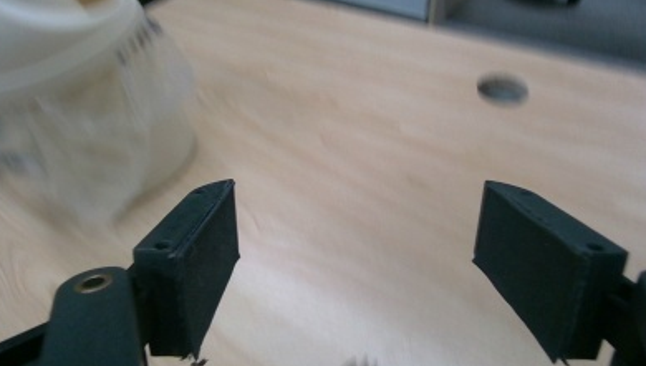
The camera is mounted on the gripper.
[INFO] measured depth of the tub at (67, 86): 23 cm
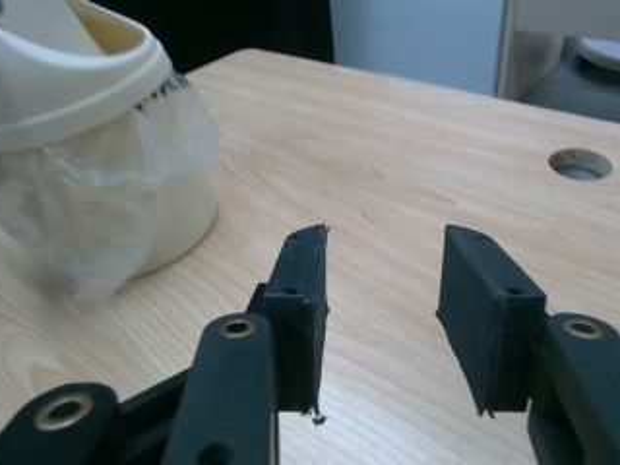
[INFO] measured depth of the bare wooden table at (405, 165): 38 cm
